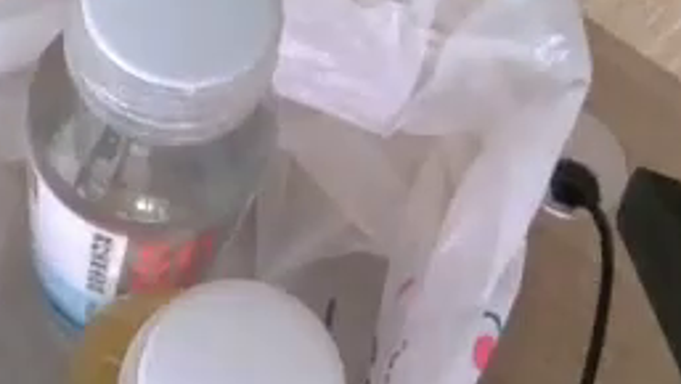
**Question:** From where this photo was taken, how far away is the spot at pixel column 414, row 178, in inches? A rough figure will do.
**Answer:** Around 13 in.

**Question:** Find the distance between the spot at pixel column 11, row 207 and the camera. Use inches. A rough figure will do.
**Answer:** Around 12 in.

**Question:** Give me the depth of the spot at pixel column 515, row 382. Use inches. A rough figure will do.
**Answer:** Around 12 in.

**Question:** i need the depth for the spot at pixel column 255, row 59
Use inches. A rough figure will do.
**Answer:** Around 7 in.

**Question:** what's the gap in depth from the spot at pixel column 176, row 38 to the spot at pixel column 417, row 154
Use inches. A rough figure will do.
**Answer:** Around 7 in.

